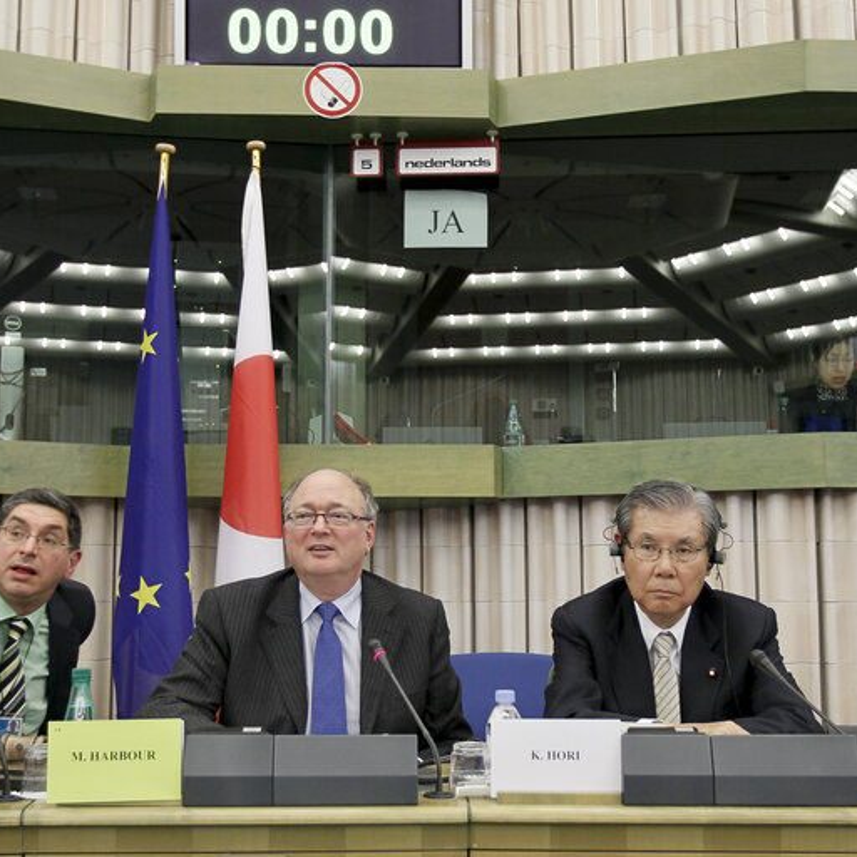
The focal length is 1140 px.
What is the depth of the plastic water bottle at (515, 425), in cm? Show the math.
Endpoints: (512, 398), (516, 446)
Physical span ≈ 19.7 cm
Span in the image = √((516 - 512)² + (446 - 398)²) = 48 px
Depth = focal length × physical span / span in the image = 1140 × 19.7 / 48 = 467.9 cm
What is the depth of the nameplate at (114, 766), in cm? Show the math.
Endpoints: (46, 760), (182, 760)
Physical span ≈ 22.5 cm
Span in the image = 182 - 46 = 136 px
Depth = focal length × physical span / span in the image = 1140 × 22.5 / 136 = 188.6 cm
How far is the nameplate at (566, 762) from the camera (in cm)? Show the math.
Endpoints: (488, 756), (621, 755)
Physical span ≈ 22.3 cm
Span in the image = √((621 - 488)² + (756 - 755)²) = 133 px
Depth = focal length × physical span / span in the image = 1140 × 22.3 / 133 = 191.1 cm
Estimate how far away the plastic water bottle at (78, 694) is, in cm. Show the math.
Endpoints: (79, 667), (79, 721)
Physical span ≈ 11.2 cm
Span in the image = 721 - 667 = 54 px
Depth = focal length × physical span / span in the image = 1140 × 11.2 / 54 = 236.4 cm
